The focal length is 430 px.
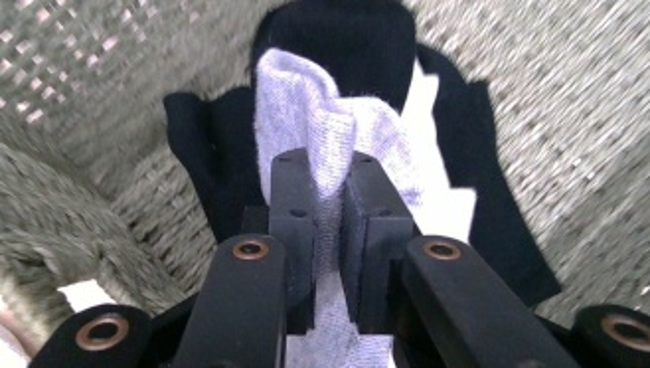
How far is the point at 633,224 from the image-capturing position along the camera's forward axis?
8.72 inches

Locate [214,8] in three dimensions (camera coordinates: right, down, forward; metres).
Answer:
(-0.059, -0.092, 0.223)

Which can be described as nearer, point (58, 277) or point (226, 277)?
point (226, 277)

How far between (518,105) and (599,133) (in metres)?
0.04

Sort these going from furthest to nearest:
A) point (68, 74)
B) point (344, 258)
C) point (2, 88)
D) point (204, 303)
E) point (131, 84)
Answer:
point (131, 84) > point (68, 74) > point (2, 88) > point (344, 258) > point (204, 303)

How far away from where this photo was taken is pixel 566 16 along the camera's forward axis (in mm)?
231

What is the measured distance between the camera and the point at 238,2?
224 mm

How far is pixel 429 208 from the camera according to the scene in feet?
0.60

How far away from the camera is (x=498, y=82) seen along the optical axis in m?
0.23

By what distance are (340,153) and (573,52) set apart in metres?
0.19

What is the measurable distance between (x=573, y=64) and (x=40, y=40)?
0.814 ft

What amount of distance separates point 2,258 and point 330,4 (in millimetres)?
164

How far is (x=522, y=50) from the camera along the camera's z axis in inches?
8.98

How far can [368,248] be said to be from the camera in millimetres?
85

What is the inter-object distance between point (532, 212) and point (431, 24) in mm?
108

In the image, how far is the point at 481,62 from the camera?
0.23 metres

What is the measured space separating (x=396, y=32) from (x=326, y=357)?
137 millimetres

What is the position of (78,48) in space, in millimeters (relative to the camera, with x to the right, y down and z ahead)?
(-107, -59, 177)

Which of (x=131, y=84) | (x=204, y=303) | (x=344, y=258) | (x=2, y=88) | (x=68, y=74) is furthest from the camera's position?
(x=131, y=84)

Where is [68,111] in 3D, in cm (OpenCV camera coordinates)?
(-12.7, -3.6, 20.2)

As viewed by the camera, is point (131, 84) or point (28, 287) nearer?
point (28, 287)

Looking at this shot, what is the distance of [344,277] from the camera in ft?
0.32

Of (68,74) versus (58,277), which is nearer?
(58,277)
